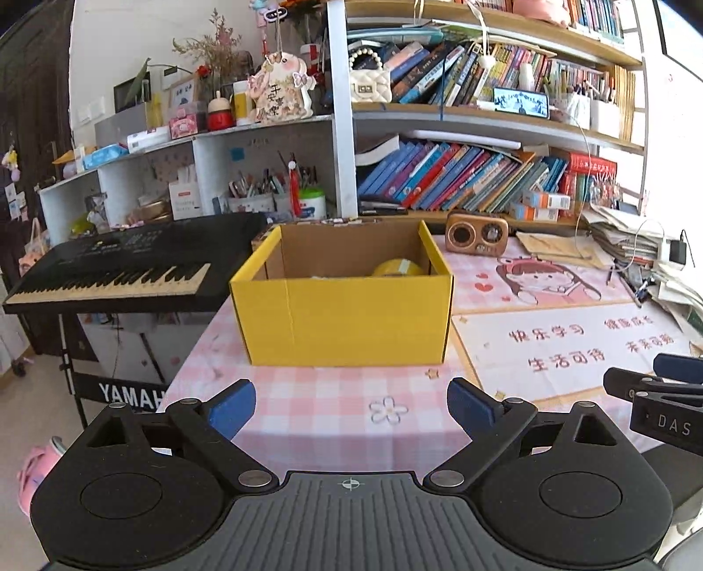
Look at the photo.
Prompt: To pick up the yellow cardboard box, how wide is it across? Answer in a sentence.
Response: The true width of the yellow cardboard box is 23.8 centimetres.

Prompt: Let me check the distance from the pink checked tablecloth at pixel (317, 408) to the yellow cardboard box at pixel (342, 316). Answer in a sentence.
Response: The pink checked tablecloth and the yellow cardboard box are 10.1 centimetres apart.

